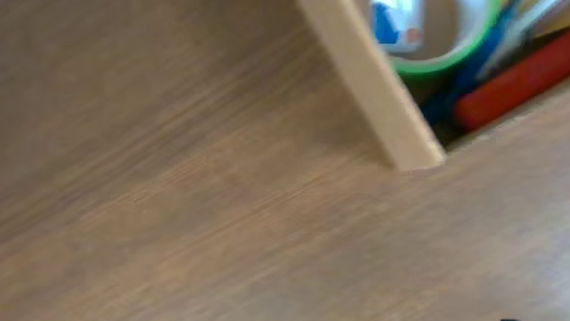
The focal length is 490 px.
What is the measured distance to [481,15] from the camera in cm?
28.8

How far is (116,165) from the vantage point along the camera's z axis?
33.9 cm

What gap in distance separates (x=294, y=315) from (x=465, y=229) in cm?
12.6

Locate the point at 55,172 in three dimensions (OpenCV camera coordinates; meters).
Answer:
(-0.165, 0.009, 0.341)

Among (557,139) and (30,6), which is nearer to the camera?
(557,139)

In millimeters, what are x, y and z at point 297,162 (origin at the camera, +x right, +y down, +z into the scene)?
(8, 1, 332)

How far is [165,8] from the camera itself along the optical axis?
0.342m

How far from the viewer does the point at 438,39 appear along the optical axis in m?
0.323

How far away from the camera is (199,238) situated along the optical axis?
33.3 cm

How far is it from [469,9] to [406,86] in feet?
0.192

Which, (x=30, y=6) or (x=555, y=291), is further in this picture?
(x=30, y=6)

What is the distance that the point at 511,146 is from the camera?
1.068 ft

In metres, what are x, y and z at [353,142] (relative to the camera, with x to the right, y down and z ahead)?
(0.045, -0.012, 0.331)

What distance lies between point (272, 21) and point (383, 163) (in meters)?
0.122

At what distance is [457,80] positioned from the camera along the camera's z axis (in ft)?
0.997

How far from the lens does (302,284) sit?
12.93 inches

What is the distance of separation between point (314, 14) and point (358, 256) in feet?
0.530

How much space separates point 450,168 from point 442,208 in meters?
0.027

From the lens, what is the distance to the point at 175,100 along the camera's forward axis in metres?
0.339

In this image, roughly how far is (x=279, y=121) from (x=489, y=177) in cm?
14.2
